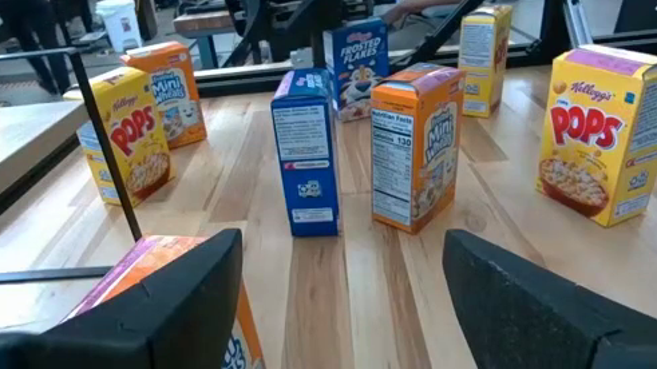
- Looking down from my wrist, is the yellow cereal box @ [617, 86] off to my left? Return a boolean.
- false
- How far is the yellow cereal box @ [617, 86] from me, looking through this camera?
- ~29.9 cm
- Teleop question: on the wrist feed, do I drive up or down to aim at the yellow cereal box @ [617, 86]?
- up
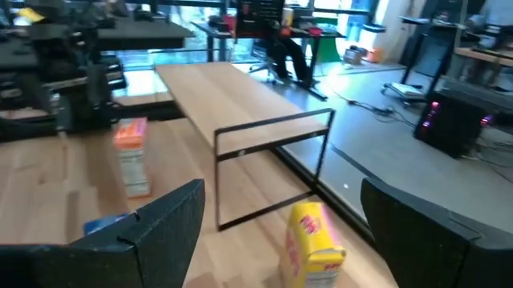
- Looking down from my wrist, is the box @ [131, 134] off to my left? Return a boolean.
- true
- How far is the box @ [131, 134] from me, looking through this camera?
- ~40.8 cm
